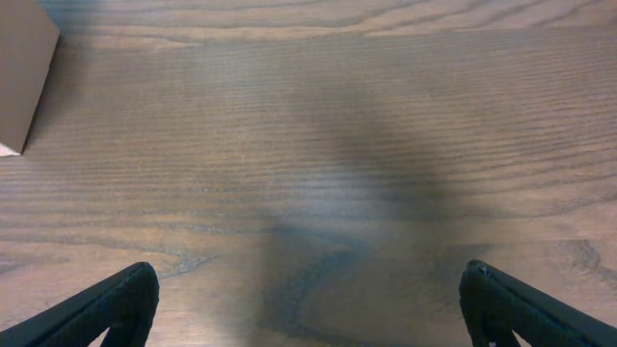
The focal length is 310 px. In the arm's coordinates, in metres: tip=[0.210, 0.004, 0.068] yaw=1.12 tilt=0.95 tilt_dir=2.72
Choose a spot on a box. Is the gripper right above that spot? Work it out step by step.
Box: at (29, 30)
Going straight down, the gripper lands at: (312, 313)
Gap right in the picture: about -0.221 m
Gap up in the picture: about 0.203 m
Picture right, in the arm's axes = (cos(yaw), sin(yaw)) = (cos(1.12), sin(1.12)) = (0.436, 0.900)
Picture up, in the arm's axes = (-sin(yaw), cos(yaw)) = (-0.900, 0.436)
Move = gap right * picture right + gap up * picture up = -0.221 * (0.436, 0.900) + 0.203 * (-0.900, 0.436) = (-0.279, -0.110) m
New position = tip + move = (0.210, 0.004) + (-0.279, -0.110) = (-0.069, -0.106) m
Length of the move = sqrt((-0.279)^2 + (-0.110)^2) = 0.300 m
Lined up (within 0.02 m)? 0.300 >= 0.02, so no
